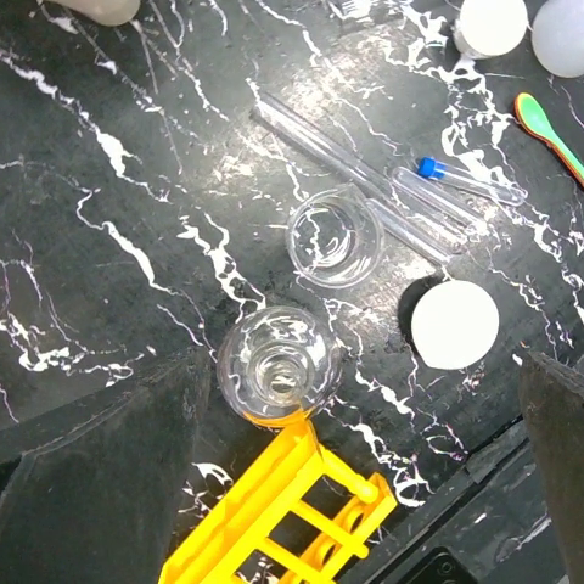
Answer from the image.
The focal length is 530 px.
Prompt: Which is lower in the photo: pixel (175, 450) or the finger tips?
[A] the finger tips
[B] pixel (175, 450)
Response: [B] pixel (175, 450)

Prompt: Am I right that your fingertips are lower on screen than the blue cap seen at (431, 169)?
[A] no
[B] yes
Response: [B] yes

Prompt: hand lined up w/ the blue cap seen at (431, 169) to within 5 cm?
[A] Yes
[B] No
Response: [B] No

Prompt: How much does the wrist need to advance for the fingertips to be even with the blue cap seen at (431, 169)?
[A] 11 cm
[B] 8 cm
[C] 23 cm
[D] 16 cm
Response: [C] 23 cm

